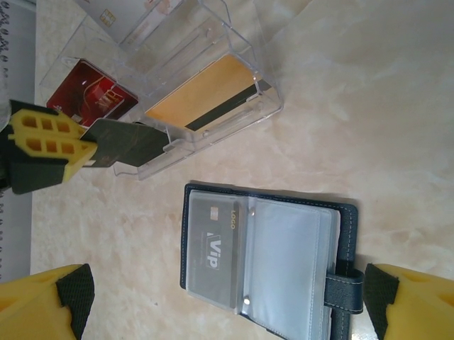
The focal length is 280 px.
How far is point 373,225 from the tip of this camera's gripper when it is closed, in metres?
0.119

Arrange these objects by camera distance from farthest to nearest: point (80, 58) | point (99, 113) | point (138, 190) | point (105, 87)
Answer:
1. point (138, 190)
2. point (99, 113)
3. point (105, 87)
4. point (80, 58)

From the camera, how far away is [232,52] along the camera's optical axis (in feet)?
0.583

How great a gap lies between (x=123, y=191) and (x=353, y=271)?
280mm

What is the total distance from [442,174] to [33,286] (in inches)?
7.37

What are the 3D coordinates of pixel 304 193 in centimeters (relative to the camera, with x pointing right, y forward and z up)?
(5.6, 20.0, -1.4)

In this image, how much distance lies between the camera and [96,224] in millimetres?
398

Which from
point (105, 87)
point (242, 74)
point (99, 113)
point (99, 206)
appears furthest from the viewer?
point (99, 206)

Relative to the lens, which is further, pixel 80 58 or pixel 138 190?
pixel 138 190

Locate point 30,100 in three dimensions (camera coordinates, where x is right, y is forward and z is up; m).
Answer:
(-0.453, 0.634, 0.166)

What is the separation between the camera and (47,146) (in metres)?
0.202

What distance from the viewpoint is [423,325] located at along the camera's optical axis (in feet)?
0.217

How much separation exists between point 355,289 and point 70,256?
44.7 centimetres

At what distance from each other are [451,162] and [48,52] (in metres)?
0.651

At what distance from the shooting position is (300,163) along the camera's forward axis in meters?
0.202

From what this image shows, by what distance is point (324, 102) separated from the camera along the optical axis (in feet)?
0.629

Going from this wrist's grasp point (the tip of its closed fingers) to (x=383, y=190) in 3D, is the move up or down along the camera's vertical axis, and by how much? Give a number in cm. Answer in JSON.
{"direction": "up", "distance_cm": 2.5}

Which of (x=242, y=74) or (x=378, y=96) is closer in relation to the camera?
(x=378, y=96)

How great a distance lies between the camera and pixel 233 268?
225mm

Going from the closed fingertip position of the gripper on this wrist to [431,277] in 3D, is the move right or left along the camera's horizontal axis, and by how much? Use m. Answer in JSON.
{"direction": "right", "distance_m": 0.057}

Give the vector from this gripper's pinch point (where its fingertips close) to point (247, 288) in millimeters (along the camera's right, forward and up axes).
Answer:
(15, 126, -56)

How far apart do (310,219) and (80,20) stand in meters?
0.486

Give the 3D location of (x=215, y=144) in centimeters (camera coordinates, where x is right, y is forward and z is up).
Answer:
(-1.1, 25.6, 2.6)

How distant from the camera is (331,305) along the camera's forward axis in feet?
0.564

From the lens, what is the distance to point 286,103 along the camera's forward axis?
211mm

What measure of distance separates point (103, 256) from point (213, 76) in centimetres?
30.9

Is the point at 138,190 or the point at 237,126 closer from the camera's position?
the point at 237,126
